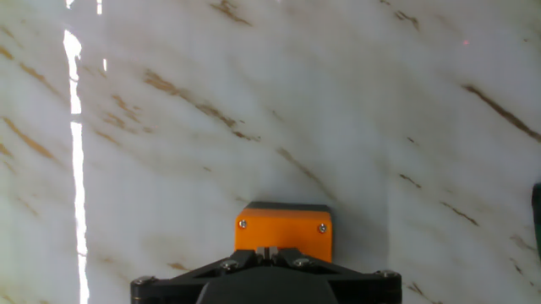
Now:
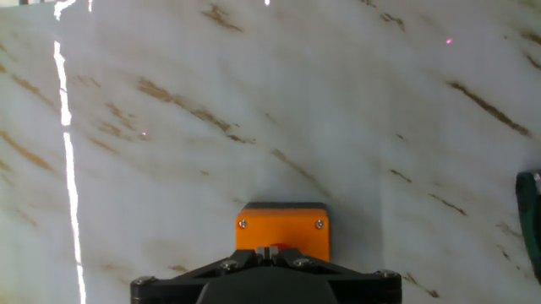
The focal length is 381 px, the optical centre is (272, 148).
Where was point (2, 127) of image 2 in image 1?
[5, 112]
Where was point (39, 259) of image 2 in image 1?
[39, 251]
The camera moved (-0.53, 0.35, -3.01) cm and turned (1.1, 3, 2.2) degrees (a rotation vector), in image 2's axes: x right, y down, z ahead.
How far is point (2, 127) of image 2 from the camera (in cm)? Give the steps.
Same point in image 1: (5, 112)
Lens distortion: small
With the camera's turn undone = (5, 112) rotated by (-1.1, -3, -2.2) degrees = (-27, 129)
Parallax in x = -27 - 2 = -29 px
Pixels from centre = -27 - 272 = -299 px
Depth = (focal length · move right - pixels from centre · move ahead) / parallax = (381 · (-0.53) - (-299) · (-3.01)) / (-29) = (-201.93 - 899.99) / (-29) = -1101.92 / (-29) = 38.0 cm
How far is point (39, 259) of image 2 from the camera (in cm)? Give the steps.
Same point in image 1: (39, 251)
Lens distortion: small
With the camera's turn undone = (39, 251) rotated by (-1.1, -3, -2.2) degrees = (14, 272)
Parallax in x = 14 - 39 = -25 px
Pixels from centre = 14 - 272 = -258 px
Depth = (focal length · move right - pixels from centre · move ahead) / parallax = (381 · (-0.53) - (-258) · (-3.01)) / (-25) = (-201.93 - 776.58) / (-25) = -978.51 / (-25) = 39.1 cm
